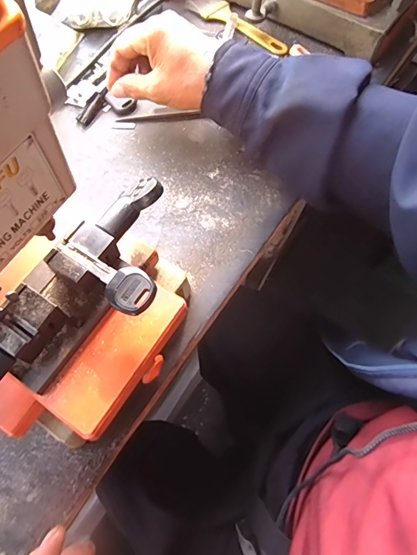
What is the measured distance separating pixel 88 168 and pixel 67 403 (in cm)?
25.4

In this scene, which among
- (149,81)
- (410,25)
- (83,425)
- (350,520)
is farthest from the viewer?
(410,25)

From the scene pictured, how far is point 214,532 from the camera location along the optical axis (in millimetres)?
475

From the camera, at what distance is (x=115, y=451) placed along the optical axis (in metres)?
0.319

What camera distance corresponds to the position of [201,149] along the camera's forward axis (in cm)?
42.3

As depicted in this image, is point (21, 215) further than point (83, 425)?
No

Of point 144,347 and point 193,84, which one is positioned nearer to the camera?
point 144,347

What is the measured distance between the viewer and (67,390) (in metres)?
0.246

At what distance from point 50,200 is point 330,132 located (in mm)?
244

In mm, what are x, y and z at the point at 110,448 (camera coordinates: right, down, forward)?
(-77, 133, 313)

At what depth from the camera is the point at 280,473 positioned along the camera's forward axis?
18.79 inches

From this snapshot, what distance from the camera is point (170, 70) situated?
1.152 ft

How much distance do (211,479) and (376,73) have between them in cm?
58.8

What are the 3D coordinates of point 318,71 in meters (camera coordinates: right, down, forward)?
(0.090, -0.171, 0.336)

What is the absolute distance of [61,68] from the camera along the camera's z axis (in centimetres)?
45.8

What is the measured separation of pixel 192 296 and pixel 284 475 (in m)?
0.259

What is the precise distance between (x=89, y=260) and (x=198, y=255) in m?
0.146

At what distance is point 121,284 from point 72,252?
0.040 meters

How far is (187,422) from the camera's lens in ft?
3.380

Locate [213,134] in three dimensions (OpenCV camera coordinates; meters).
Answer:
(0.005, -0.152, 0.427)

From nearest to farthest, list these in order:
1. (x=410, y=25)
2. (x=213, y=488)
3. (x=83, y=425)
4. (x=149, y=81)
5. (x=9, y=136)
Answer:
(x=9, y=136) → (x=83, y=425) → (x=149, y=81) → (x=410, y=25) → (x=213, y=488)

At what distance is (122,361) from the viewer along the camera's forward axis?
0.256 metres

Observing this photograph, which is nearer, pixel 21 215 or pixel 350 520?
pixel 21 215
